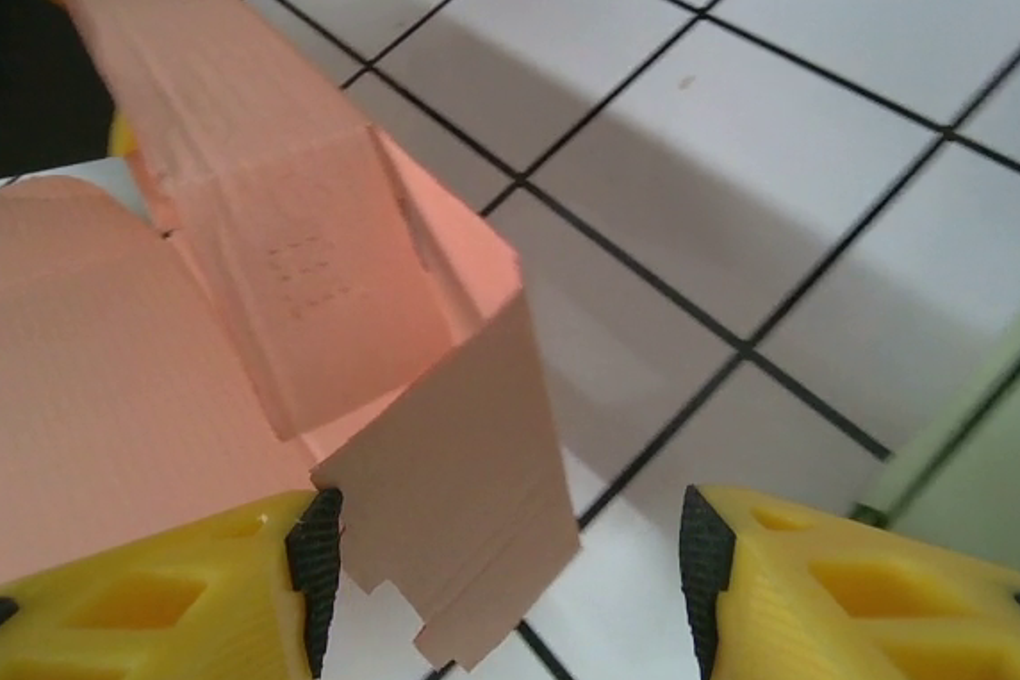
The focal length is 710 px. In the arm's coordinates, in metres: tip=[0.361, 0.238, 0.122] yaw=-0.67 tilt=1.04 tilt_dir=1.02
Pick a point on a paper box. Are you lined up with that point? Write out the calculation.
Paper box: at (312, 313)
Spot straight below the gripper: (600, 617)
Error right in the picture ≈ -0.037 m
Error up in the picture ≈ 0.041 m
Picture right, in the arm's axes = (cos(yaw), sin(yaw)) = (cos(-0.67), sin(-0.67)) = (0.784, -0.621)
Picture up, in the arm's axes = (-sin(yaw), cos(yaw)) = (0.621, 0.784)
Move = error right × picture right + error up × picture up = -0.037 × (0.784, -0.621) + 0.041 × (0.621, 0.784) = (-0.004, 0.055) m
New position = tip + move = (0.361, 0.238) + (-0.004, 0.055) = (0.357, 0.293) m
Distance to move = √((-0.004)² + 0.055²) = 0.055 m
Lined up (within 0.02 m)? 0.055 ≥ 0.02, so no
